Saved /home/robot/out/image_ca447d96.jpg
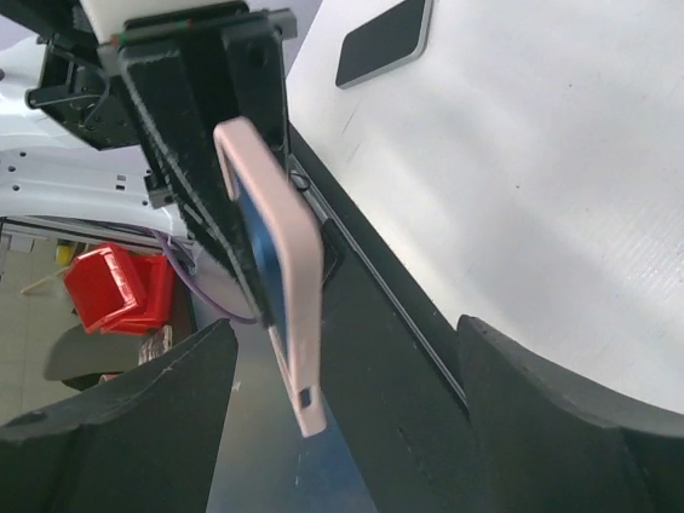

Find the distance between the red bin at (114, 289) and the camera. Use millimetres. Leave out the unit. 822
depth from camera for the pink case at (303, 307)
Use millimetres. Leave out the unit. 151
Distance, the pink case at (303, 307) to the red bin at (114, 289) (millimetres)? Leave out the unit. 774
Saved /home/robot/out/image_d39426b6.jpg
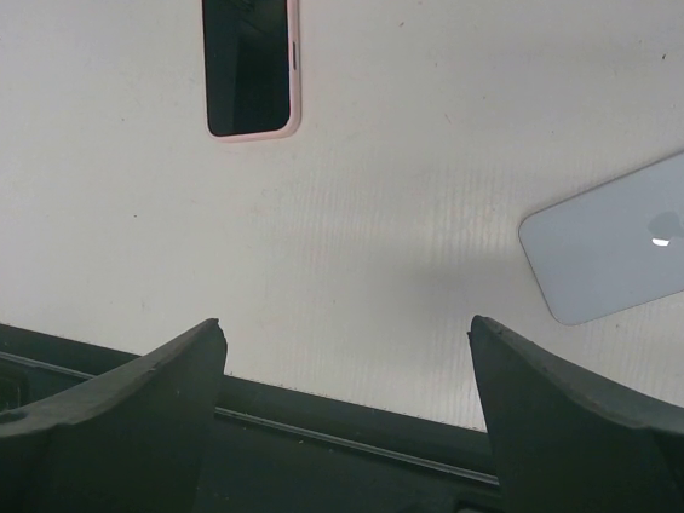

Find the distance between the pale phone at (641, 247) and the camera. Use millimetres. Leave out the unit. 260
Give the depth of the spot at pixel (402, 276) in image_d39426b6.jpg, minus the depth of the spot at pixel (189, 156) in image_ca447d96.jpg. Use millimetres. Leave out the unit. 121
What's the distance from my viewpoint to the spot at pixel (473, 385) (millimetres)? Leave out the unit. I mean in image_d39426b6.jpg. 303
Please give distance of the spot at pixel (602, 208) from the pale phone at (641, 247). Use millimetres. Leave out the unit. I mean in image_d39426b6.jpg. 30
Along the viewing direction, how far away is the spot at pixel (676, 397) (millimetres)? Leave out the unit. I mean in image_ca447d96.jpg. 253
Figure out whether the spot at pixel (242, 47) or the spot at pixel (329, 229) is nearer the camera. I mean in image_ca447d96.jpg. spot at pixel (242, 47)
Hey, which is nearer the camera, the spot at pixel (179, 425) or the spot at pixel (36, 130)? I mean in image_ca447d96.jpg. spot at pixel (179, 425)
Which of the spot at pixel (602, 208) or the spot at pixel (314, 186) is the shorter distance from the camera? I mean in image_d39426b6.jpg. spot at pixel (602, 208)
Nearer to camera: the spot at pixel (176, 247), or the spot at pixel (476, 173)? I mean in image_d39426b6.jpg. spot at pixel (476, 173)
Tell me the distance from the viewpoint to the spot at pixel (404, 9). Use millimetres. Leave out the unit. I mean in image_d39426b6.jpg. 307
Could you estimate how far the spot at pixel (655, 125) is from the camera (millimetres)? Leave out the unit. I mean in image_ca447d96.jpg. 290
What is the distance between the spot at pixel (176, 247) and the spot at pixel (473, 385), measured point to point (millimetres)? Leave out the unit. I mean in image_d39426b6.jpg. 251
